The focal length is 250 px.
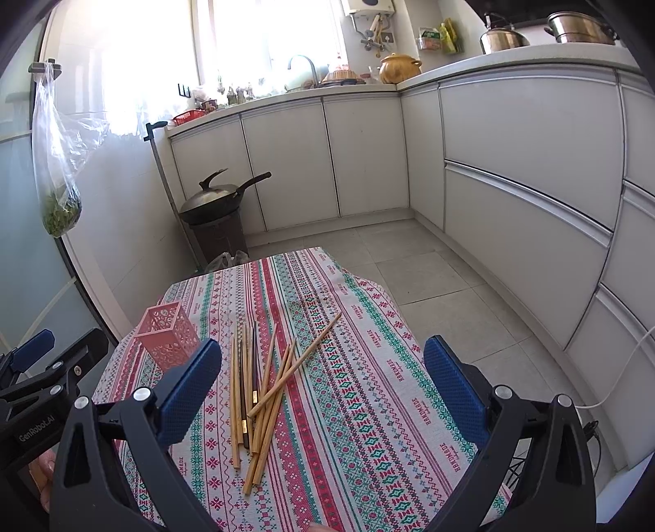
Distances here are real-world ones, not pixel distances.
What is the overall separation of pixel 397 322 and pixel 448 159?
77.0cm

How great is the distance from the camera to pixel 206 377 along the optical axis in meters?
0.090

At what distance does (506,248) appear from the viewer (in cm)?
62.7

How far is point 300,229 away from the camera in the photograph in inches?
53.89

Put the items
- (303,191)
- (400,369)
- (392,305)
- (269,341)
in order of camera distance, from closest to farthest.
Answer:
(400,369) < (269,341) < (392,305) < (303,191)

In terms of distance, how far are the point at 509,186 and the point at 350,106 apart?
0.861m

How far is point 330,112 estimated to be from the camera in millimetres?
1058

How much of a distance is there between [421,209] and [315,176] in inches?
22.57

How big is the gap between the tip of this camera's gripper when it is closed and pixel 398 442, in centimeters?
20.1

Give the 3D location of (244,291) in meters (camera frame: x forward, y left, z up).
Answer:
(0.536, 0.173, -0.045)

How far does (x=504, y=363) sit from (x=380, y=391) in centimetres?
48.9

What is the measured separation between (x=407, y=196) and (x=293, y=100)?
799mm

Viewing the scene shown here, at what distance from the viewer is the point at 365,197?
1.308 metres

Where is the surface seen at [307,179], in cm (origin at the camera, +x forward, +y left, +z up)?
(122.5, 8.1, 46.7)

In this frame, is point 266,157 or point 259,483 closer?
point 259,483

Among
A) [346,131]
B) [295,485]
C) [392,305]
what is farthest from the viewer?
[346,131]

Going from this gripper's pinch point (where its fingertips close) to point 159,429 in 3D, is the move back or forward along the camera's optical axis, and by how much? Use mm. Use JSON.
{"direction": "back", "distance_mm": 74}

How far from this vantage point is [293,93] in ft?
3.247

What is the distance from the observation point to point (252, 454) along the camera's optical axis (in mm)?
228

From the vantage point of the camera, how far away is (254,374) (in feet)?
1.125

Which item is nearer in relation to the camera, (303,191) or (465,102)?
(465,102)

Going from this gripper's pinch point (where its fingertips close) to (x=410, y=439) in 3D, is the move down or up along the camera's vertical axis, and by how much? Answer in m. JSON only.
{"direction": "down", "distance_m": 0.153}

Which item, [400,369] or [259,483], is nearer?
[259,483]

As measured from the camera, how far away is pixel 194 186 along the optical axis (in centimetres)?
115.8

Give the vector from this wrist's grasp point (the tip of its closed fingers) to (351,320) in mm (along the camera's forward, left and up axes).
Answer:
(292, -47, -47)

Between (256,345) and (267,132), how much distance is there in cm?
105.8

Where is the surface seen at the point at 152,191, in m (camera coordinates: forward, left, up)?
(0.878, 0.742, 0.347)
